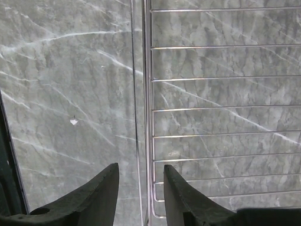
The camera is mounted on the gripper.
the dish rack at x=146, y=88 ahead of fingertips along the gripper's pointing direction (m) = 0.122
